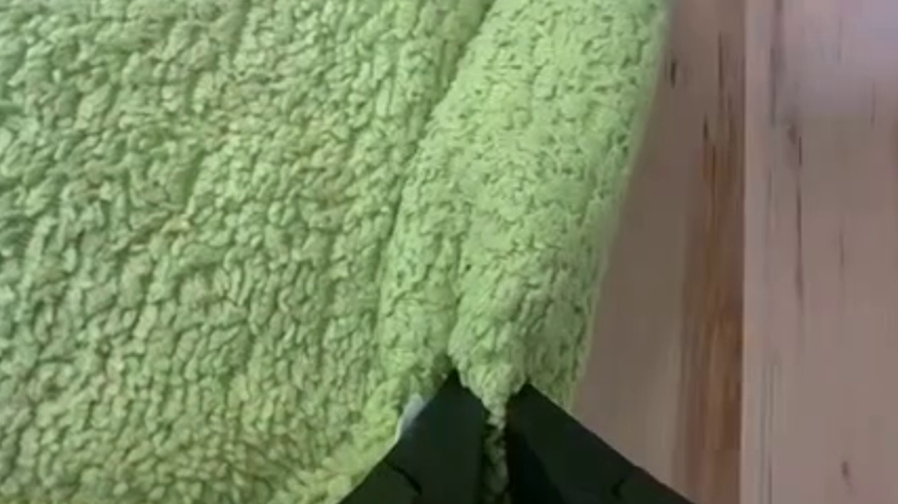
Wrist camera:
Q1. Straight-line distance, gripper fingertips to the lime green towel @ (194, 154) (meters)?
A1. Approx. 0.065 meters.

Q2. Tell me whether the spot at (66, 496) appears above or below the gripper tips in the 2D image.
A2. Below.

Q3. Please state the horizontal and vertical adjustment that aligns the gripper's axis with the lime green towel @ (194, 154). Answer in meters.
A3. Left by 0.050 meters, then up by 0.039 meters.

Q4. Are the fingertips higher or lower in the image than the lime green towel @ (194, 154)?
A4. Lower.

